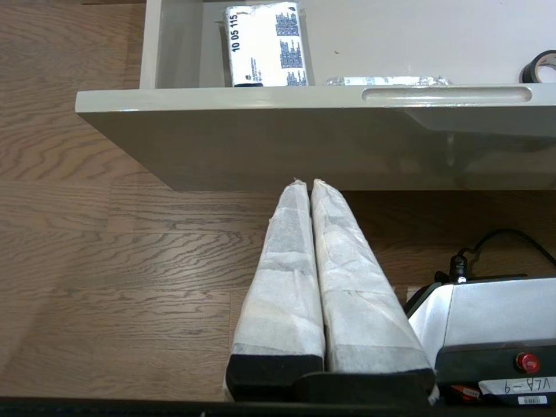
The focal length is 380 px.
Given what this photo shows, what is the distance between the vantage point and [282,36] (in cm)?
48.7

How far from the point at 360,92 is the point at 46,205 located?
0.883 meters

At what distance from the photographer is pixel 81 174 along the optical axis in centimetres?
91.9

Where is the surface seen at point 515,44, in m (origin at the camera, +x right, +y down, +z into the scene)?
(0.322, -0.222, 0.512)

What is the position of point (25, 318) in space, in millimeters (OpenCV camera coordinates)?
(-573, 250, 846)

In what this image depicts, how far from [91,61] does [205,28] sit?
24.40 inches

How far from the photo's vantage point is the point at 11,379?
82.0 cm

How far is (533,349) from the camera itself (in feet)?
1.814

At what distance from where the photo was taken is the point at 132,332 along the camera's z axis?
824 mm

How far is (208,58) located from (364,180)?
0.283 metres

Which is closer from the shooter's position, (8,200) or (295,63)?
(295,63)

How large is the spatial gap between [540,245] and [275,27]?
2.433 feet

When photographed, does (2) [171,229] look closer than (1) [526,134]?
No

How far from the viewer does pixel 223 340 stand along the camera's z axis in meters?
0.811

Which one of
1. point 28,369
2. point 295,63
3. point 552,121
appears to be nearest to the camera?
point 552,121

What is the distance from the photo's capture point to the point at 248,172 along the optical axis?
0.399 m

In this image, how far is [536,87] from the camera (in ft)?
0.896

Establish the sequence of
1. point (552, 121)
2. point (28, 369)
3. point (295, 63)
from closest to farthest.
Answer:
point (552, 121) < point (295, 63) < point (28, 369)

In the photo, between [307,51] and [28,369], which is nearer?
[307,51]

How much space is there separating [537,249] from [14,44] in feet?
4.603

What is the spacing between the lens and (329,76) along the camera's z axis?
51.5cm

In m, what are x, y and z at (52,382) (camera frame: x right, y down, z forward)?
(-0.493, 0.381, 0.812)

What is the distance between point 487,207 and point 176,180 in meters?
0.723
